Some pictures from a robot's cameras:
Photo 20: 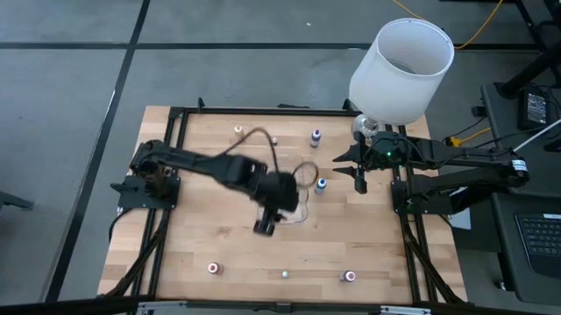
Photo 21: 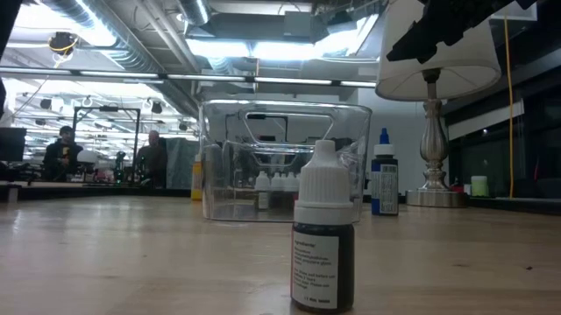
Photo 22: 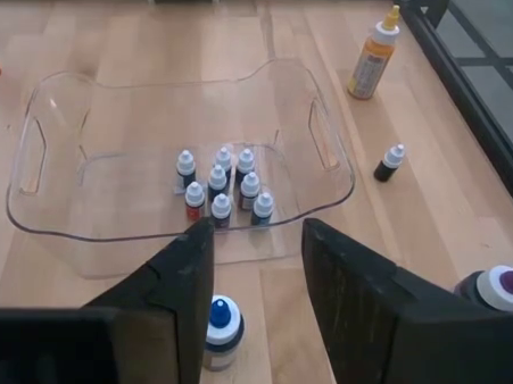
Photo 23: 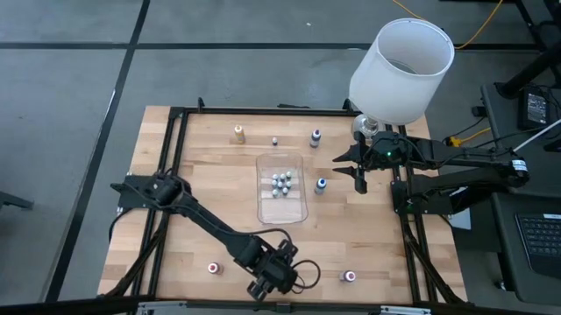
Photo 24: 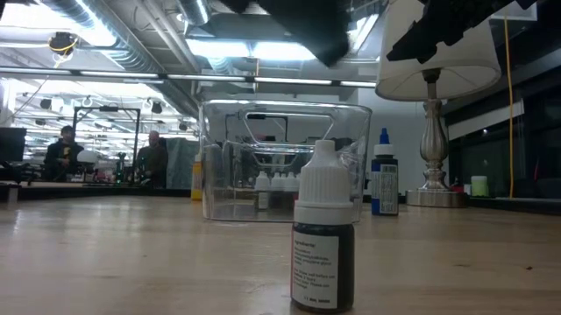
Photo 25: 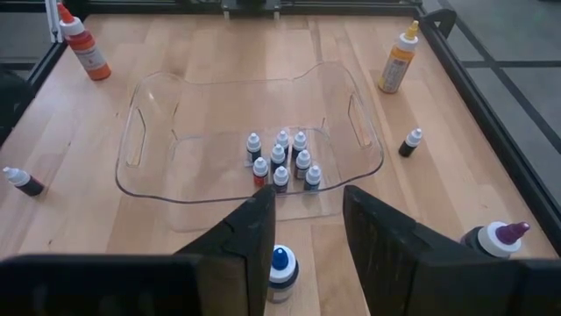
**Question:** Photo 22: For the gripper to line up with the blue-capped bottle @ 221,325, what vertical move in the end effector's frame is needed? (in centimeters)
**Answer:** down by 10.9 centimeters

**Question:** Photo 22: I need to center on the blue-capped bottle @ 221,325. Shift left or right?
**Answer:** left

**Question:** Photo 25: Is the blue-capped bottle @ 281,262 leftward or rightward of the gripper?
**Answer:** left

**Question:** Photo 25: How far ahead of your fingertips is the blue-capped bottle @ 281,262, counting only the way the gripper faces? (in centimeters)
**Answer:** 9.1 centimeters

